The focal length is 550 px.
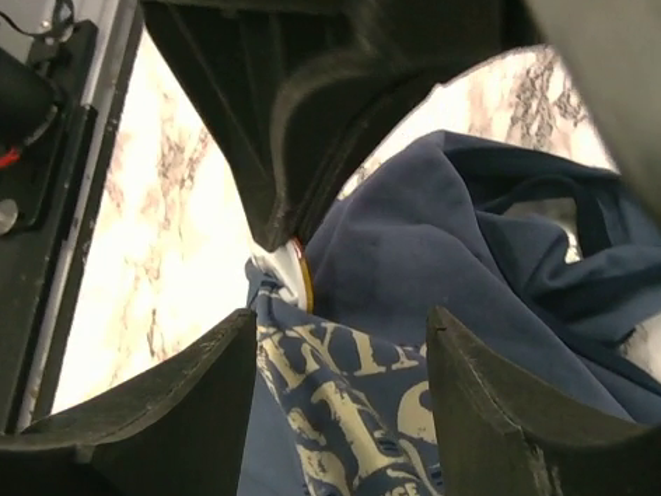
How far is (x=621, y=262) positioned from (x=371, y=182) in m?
0.116

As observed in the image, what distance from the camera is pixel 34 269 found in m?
0.405

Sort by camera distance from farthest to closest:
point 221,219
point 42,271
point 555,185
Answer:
point 42,271 → point 221,219 → point 555,185

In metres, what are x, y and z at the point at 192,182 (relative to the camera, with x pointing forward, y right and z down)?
(0.376, -0.092, -0.044)

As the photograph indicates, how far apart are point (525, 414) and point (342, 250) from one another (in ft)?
0.427

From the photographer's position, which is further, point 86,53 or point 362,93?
point 86,53

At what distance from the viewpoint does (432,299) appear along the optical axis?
192 millimetres

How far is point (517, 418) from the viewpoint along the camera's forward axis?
74mm

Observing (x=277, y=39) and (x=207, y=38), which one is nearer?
(x=277, y=39)

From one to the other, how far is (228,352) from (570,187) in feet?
0.686

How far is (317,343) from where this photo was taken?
0.568 ft

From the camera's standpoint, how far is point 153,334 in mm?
341

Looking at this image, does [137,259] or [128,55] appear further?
[128,55]

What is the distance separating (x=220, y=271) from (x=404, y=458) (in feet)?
0.651

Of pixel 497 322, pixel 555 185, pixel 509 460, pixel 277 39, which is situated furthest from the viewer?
pixel 555 185

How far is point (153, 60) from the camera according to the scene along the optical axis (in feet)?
1.455

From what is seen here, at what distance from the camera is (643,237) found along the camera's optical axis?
0.242 metres

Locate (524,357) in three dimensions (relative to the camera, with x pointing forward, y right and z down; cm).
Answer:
(18.5, 6.7, 3.8)

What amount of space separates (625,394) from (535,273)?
5.4 centimetres

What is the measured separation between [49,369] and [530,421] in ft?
1.202

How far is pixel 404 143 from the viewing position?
319 mm

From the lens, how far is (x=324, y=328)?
0.173 metres

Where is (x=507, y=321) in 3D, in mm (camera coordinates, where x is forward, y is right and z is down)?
(187, 61, 26)
